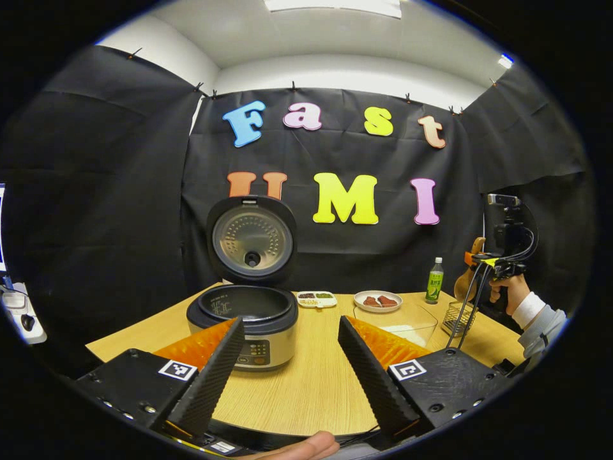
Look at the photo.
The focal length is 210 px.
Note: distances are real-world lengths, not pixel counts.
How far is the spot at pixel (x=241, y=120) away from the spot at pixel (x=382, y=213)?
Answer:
~1.008 m
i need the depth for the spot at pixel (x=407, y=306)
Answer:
~0.650 m
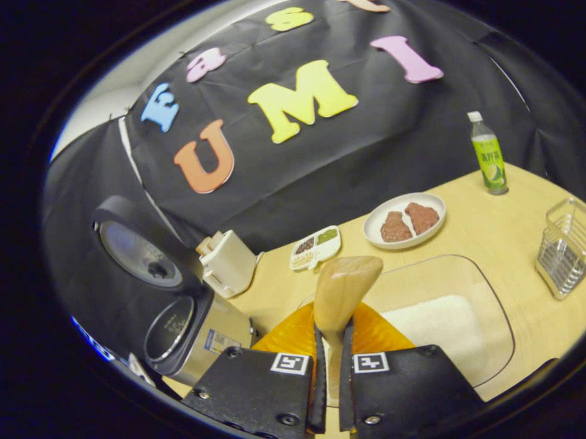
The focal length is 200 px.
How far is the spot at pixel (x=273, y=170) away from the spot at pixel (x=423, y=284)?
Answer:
~0.629 m
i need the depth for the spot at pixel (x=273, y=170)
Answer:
~0.706 m
